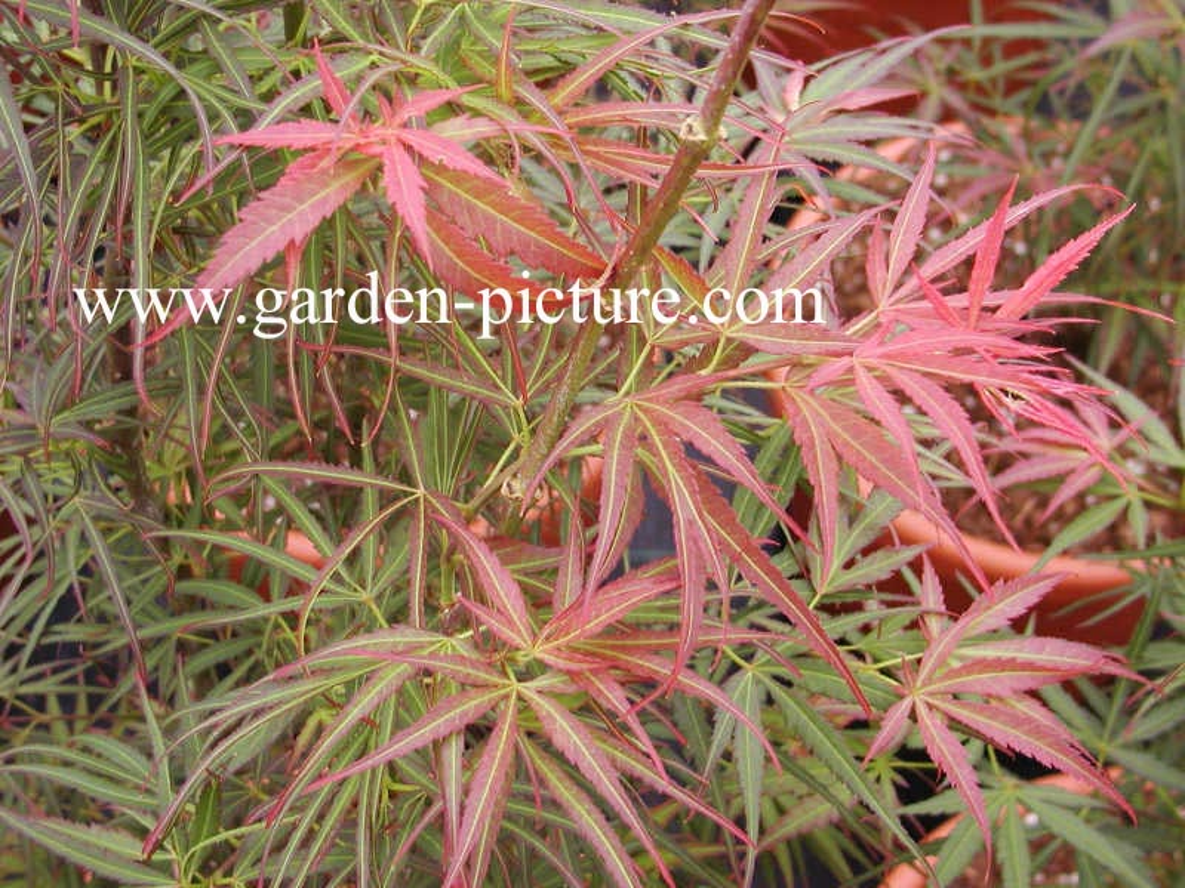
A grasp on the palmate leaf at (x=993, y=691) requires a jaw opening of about eight centimetres.
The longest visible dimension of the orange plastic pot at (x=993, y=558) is twenty-two centimetres.
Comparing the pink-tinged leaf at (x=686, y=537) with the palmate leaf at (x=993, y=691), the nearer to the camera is the pink-tinged leaf.
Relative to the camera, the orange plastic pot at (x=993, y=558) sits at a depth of eighty-three centimetres.
